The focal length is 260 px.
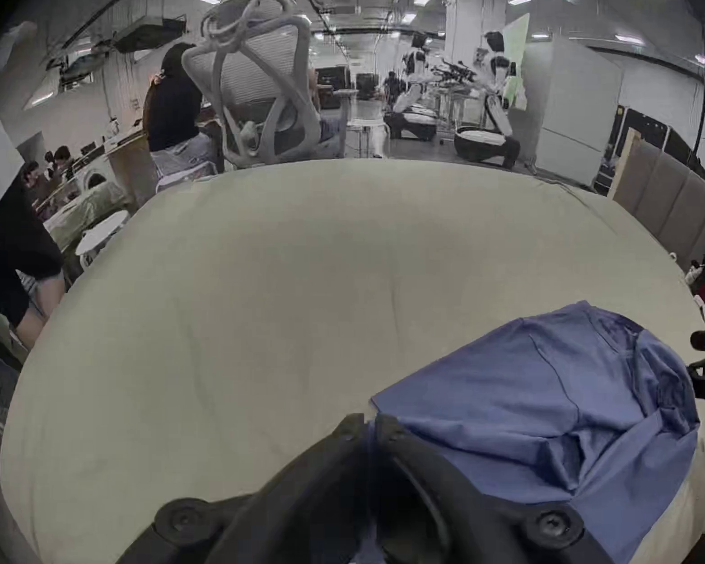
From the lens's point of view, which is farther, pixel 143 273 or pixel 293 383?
pixel 143 273

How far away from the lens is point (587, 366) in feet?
0.736

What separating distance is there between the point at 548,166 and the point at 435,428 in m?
3.339

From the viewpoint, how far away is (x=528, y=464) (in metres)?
0.157

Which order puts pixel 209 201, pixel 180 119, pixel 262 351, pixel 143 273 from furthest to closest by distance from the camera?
pixel 180 119
pixel 209 201
pixel 143 273
pixel 262 351

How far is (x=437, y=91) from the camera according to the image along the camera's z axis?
9.029ft

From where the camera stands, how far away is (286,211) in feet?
1.748

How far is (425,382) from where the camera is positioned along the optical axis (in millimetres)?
236

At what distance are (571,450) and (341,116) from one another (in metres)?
1.402

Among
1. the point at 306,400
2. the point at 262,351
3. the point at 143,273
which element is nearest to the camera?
the point at 306,400

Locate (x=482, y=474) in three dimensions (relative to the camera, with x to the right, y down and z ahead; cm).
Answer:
(11.2, 16.5, 16.1)

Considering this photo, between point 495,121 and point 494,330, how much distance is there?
9.607ft

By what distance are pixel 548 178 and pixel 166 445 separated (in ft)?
11.419

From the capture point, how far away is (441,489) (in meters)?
0.055

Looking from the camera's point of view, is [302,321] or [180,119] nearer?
[302,321]

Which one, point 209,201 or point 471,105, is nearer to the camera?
point 209,201

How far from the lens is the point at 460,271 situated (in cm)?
36.7

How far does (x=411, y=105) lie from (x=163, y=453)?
399.5 centimetres

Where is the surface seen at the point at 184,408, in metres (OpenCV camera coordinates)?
(-0.190, 0.134, 0.224)

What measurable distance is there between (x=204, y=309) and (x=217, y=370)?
112 mm

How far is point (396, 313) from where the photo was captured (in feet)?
1.024

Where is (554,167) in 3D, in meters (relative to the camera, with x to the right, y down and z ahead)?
(2.304, -1.414, 2.211)

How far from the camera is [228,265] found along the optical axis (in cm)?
40.8
